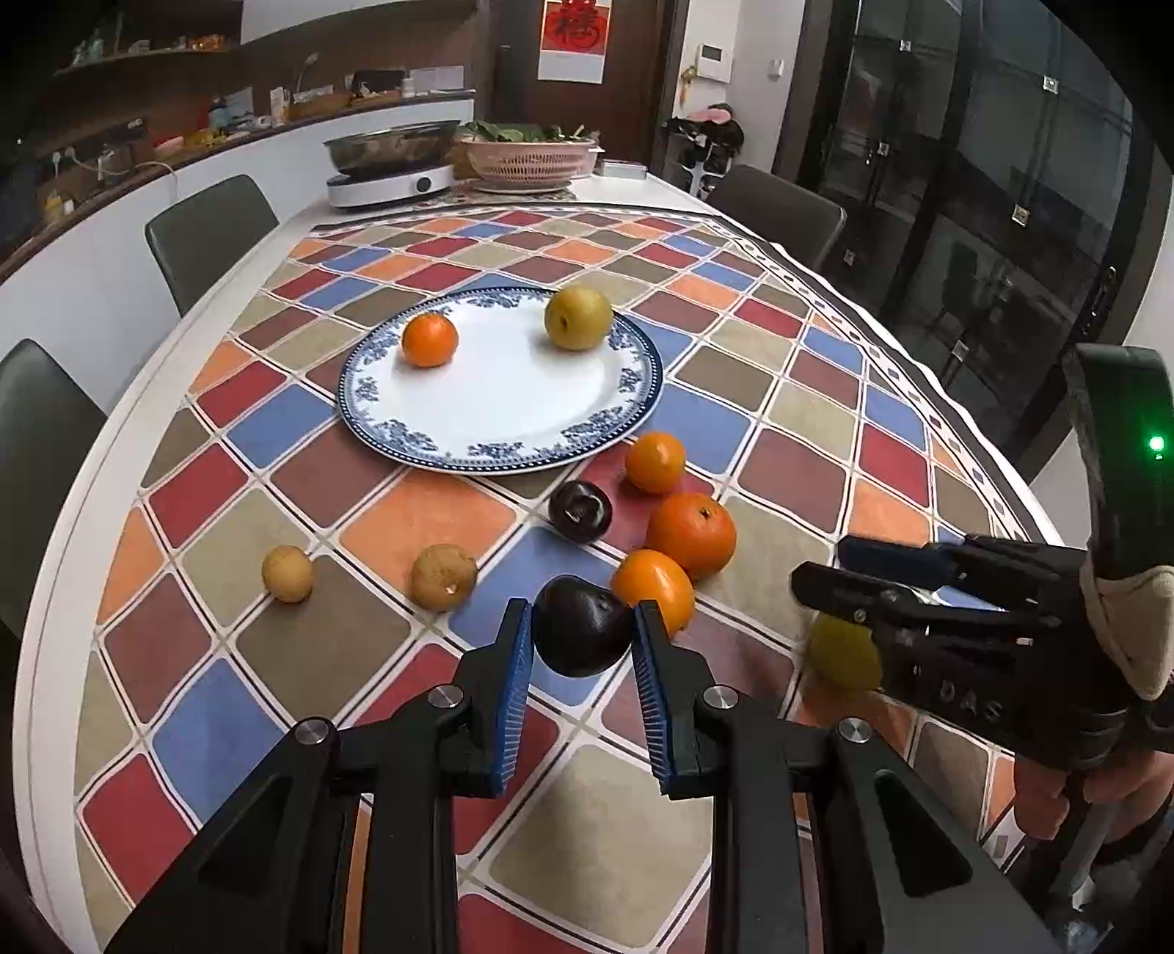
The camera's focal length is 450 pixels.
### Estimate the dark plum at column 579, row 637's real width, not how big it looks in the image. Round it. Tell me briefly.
Around 3 centimetres across.

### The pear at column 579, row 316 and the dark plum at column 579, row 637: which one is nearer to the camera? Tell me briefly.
The dark plum sits closer.

